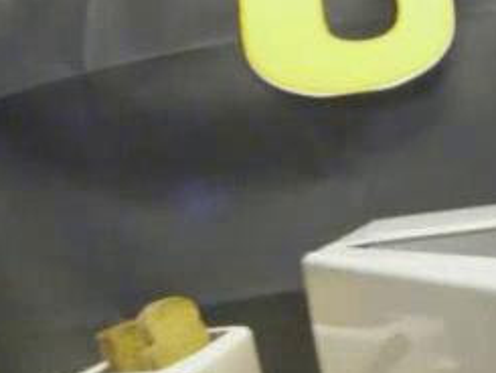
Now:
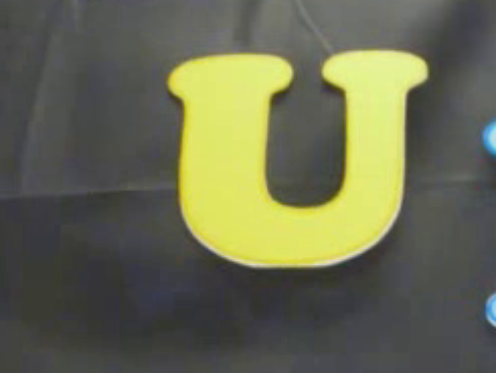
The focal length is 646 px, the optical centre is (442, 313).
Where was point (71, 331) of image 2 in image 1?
[150, 184]
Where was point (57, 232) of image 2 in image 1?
[127, 96]
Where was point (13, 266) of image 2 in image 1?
[85, 135]
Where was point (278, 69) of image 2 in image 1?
out of view
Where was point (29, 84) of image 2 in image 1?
out of view
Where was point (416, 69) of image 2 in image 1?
out of view
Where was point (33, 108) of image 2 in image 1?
out of view
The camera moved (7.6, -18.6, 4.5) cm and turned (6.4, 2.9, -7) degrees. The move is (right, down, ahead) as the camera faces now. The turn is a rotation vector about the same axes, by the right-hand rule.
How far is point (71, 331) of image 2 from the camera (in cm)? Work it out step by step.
Same point in image 1: (150, 184)
Lens distortion: too large to triangulate
Depth by eye ~ 75.9 cm
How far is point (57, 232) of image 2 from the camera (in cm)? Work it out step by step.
Same point in image 1: (127, 96)
Lens distortion: too large to triangulate
Depth by eye ~ 75.5 cm
